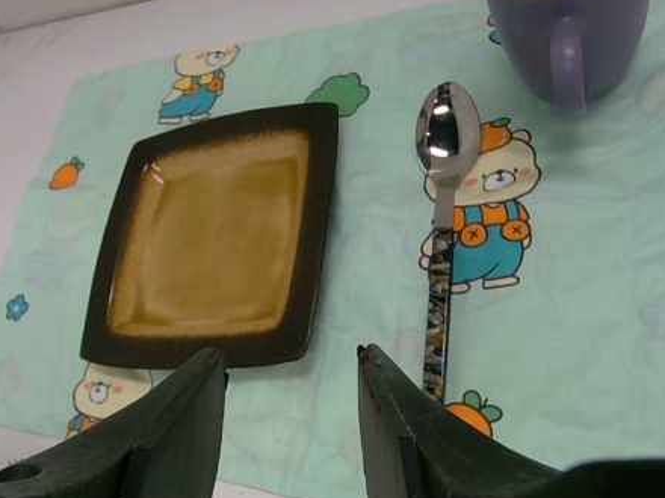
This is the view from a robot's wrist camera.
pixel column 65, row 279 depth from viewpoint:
19.9 inches.
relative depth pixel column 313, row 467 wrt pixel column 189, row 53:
-8.7 inches.
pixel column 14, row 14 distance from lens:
28.3 inches.
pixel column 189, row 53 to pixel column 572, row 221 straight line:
15.2 inches.
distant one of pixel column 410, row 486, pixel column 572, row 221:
Pixel column 572, row 221.
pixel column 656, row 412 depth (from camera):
11.1 inches.
